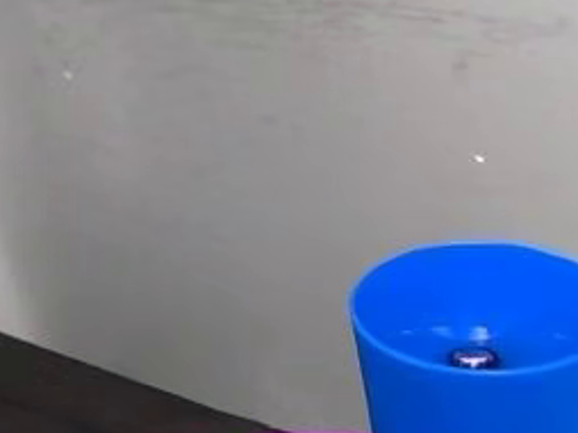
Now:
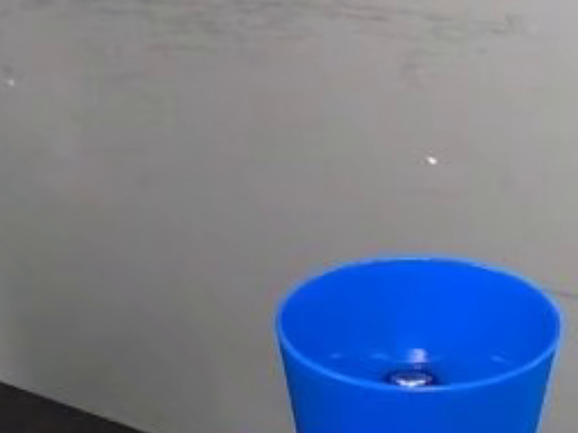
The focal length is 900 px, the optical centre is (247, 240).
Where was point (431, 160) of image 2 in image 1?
[477, 158]
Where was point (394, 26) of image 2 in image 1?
[448, 26]
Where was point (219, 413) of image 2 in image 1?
[259, 402]
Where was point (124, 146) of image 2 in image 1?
[176, 139]
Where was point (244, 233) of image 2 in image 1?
[292, 225]
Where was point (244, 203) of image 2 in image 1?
[293, 197]
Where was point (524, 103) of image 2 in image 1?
[572, 104]
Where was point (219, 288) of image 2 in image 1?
[265, 279]
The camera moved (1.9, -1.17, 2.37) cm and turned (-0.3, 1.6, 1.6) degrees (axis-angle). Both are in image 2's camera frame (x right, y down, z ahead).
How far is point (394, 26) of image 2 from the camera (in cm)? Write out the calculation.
In image 1: (448, 26)
Lens distortion: small
Corrected for the turn = (448, 26) rotated by (0.3, -1.6, -1.6) degrees = (416, 17)
Parallax in x = 416 - 394 = 22 px
Pixels from centre = 416 - 247 = 169 px
Depth = (focal length · move right - pixels from centre · move ahead) / parallax = (900 · 1.9 - 169 · 2.37) / 22 = (1710 - 400.53) / 22 = 1309.47 / 22 = 59.5 cm
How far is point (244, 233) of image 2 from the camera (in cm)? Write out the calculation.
In image 1: (292, 225)
Lens distortion: small
Corrected for the turn = (292, 225) rotated by (0.3, -1.6, -1.6) degrees = (266, 219)
Parallax in x = 266 - 244 = 22 px
Pixels from centre = 266 - 247 = 19 px
Depth = (focal length · move right - pixels from centre · move ahead) / parallax = (900 · 1.9 - 19 · 2.37) / 22 = (1710 - 45.03) / 22 = 1664.97 / 22 = 75.7 cm
